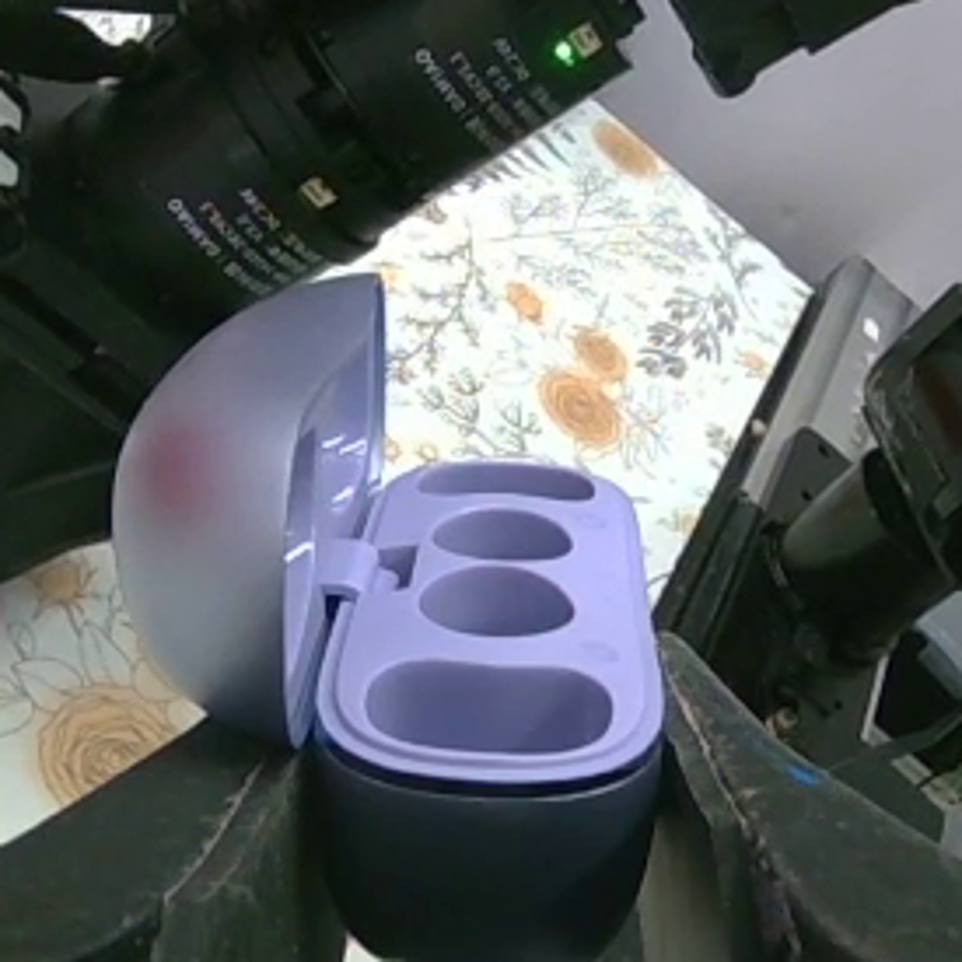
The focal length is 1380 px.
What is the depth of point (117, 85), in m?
0.274
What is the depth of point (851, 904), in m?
0.074
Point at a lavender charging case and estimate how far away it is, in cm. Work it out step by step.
Location: (439, 627)
Edges: (214, 335), (628, 908)
Span in pixels = √((628 − 214)² + (908 − 335)²) = 707 px
Real span ≈ 5.6 cm
Distance = focal length × real span / span in pixels = 1380 × 5.6 / 707 = 10.9 cm
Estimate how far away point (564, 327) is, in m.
0.579
